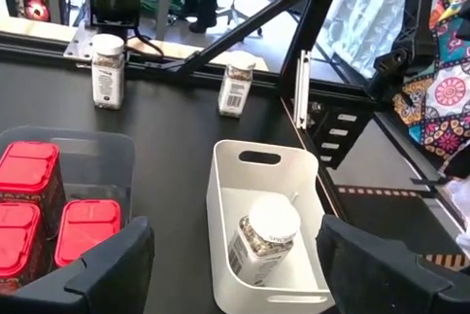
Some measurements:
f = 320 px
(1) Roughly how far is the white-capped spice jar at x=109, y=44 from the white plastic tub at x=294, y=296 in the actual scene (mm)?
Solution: About 414 millimetres, straight-line.
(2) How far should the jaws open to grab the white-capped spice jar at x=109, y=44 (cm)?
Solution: 4.6 centimetres or so.
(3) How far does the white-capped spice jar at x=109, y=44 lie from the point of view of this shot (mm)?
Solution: 457 millimetres or so.
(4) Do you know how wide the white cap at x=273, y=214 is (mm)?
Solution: Close to 47 millimetres.
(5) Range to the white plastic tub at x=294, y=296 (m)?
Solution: Close to 0.279 metres.
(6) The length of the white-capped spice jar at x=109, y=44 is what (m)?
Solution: That's around 0.114 metres.
